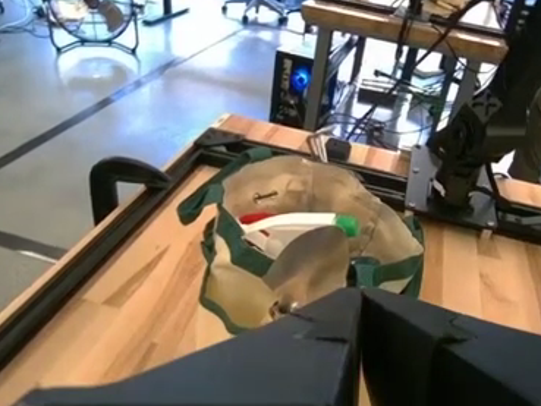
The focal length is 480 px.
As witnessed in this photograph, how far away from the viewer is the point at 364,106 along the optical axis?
2836mm

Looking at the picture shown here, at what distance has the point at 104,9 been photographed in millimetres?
3779

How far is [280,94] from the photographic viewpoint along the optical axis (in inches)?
100.14

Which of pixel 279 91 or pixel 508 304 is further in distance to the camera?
pixel 279 91

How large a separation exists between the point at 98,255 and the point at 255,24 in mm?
4750

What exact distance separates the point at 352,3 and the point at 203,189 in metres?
1.725

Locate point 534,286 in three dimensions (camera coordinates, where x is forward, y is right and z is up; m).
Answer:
(0.538, 0.318, -0.100)

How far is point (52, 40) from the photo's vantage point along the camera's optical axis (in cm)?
382.6

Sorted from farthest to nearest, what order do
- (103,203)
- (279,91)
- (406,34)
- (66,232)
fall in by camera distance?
(279,91)
(66,232)
(406,34)
(103,203)

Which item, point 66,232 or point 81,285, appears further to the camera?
point 66,232

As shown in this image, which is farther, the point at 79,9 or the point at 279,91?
the point at 79,9

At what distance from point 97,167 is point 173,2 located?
4.872 m

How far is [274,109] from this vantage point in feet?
8.453

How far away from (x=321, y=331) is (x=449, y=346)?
18 mm

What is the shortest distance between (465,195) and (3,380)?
54.8cm

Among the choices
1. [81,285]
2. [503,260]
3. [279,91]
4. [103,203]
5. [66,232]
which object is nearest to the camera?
[81,285]

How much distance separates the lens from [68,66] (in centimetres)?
345.2

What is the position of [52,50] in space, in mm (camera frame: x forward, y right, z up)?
(3700, -1588, 1112)

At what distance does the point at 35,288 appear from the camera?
46.1cm

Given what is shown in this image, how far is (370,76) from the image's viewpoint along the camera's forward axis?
305.9 cm

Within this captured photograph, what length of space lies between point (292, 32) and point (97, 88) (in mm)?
2191

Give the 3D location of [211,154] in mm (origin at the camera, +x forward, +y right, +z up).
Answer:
(714, -84, 70)

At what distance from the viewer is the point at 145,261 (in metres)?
0.526
